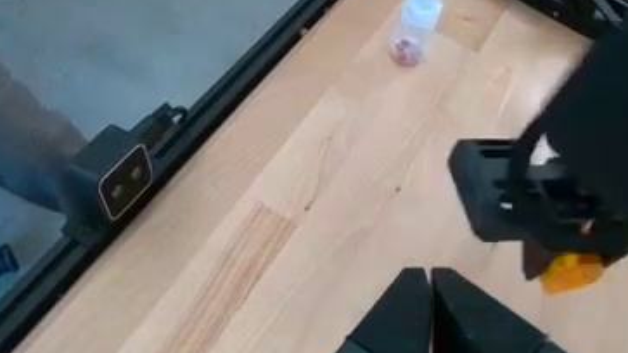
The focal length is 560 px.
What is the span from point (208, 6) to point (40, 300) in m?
1.48

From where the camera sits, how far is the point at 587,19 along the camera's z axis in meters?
0.57

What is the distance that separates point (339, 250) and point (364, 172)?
0.07 metres

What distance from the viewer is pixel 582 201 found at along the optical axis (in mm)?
262

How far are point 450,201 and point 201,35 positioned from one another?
4.388ft

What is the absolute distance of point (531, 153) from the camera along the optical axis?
25.7 centimetres

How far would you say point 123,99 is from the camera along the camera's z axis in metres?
1.49

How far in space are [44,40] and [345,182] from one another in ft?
4.53

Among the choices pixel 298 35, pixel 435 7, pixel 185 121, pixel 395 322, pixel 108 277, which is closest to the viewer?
pixel 395 322

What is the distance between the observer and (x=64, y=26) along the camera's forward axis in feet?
5.24

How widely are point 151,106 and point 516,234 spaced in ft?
4.40

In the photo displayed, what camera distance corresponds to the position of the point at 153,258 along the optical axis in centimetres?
39.1

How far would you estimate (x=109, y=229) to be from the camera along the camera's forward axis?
15.45 inches

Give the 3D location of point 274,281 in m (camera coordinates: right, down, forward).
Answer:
(-0.027, 0.073, 0.391)

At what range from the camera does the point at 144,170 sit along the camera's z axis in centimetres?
39.2

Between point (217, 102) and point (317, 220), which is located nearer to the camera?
point (317, 220)

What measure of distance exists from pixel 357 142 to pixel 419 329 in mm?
390

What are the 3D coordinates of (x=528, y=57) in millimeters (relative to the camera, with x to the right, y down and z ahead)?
(217, -120, 552)

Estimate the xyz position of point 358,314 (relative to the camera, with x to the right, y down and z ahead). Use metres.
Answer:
(0.032, 0.096, 0.384)

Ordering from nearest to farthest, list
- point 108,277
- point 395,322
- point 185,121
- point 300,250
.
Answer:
1. point 395,322
2. point 108,277
3. point 300,250
4. point 185,121

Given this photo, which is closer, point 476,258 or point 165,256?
point 165,256

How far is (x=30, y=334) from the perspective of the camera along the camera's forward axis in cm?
35.5
